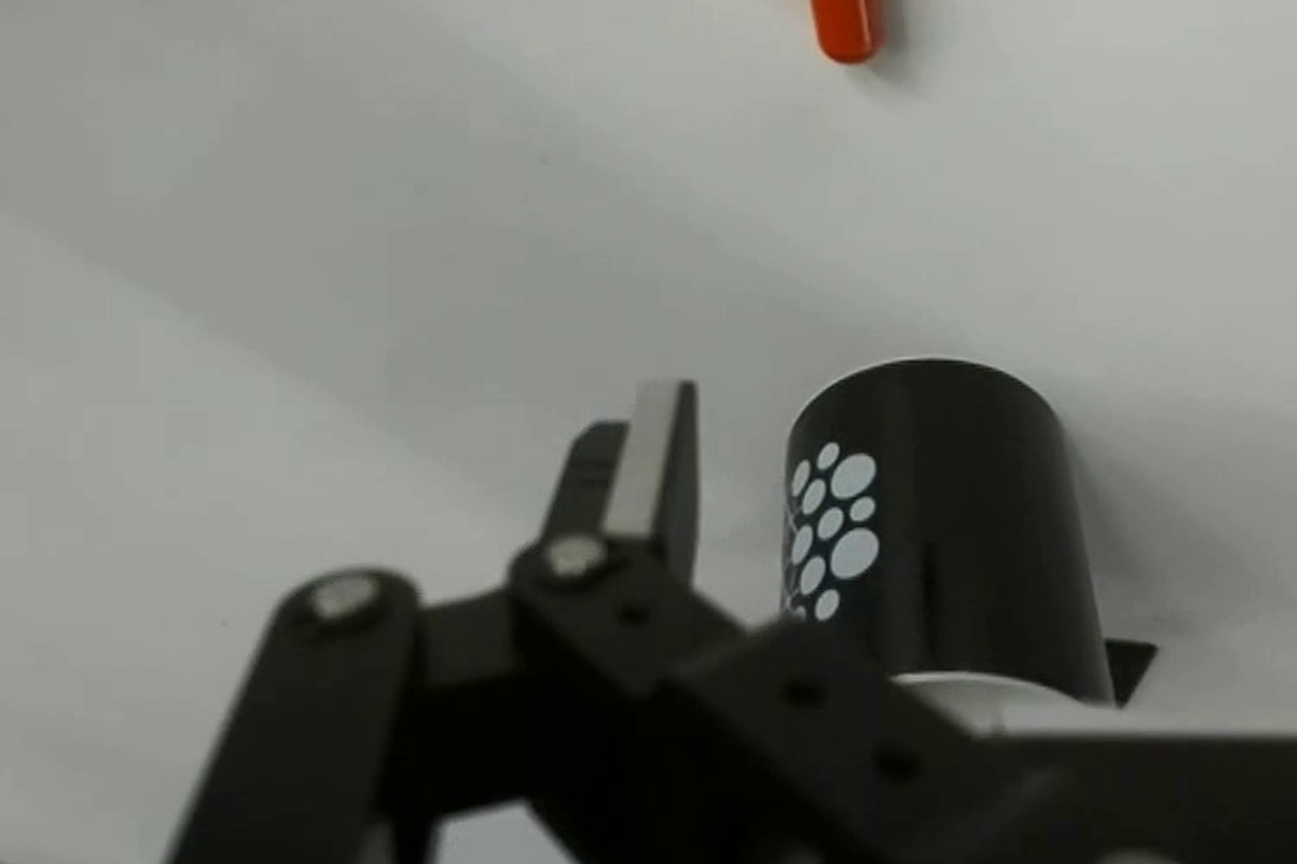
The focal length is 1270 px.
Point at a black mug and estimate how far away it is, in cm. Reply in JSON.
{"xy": [935, 545], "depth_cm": 30.3}
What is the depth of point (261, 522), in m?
0.412
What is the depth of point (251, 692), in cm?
9.6
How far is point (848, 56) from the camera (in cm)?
27.8
